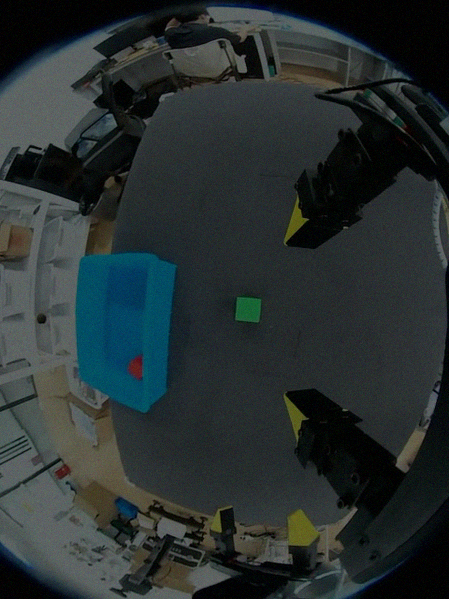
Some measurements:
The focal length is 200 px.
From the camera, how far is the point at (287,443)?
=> 0.261 m
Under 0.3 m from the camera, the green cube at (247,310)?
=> yes
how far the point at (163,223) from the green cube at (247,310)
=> 0.198 m
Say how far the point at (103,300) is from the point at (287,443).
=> 0.417 m
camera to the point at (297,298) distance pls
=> 0.249 m
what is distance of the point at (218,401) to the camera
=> 0.290 m
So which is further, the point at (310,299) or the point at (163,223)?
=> the point at (163,223)
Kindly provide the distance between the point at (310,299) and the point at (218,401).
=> 0.205 m
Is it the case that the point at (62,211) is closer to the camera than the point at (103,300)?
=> no
